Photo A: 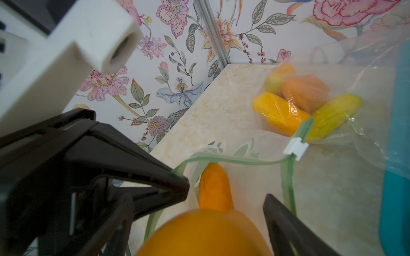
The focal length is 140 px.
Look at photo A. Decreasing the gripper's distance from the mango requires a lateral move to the right.
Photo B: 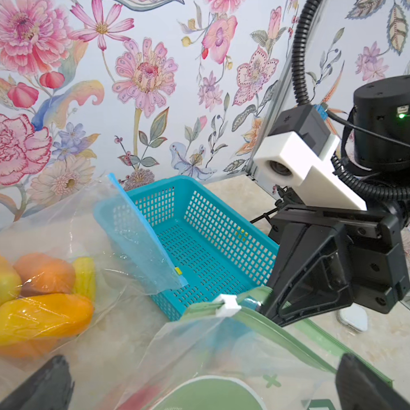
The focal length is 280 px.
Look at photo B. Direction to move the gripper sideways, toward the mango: left.
